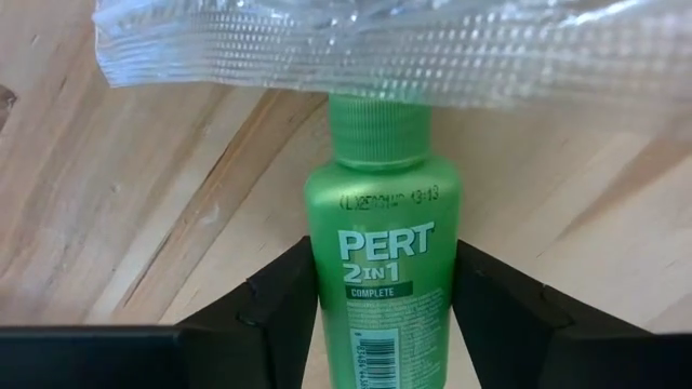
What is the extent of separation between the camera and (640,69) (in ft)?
0.29

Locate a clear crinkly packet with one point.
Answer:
[378,49]

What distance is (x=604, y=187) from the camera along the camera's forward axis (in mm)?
109

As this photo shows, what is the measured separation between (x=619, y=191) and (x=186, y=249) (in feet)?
0.43

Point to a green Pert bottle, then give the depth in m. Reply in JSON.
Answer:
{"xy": [384, 270], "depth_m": 0.078}

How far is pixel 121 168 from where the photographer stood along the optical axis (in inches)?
3.10

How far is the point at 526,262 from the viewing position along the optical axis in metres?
0.12

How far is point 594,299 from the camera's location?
133mm

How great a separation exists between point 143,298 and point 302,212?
49mm

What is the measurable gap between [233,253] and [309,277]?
0.89 inches

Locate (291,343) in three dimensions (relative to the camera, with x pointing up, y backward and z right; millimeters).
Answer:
(-31, -74, -12)

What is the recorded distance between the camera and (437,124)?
8.6cm

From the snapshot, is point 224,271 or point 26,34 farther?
point 224,271

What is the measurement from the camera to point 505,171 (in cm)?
9.8

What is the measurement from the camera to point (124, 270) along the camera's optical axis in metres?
0.09

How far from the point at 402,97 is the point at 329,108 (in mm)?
16

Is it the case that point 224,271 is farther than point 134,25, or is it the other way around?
point 224,271

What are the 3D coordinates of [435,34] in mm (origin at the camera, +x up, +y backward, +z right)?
(35, -74, 19)

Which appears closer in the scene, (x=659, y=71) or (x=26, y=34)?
(x=26, y=34)
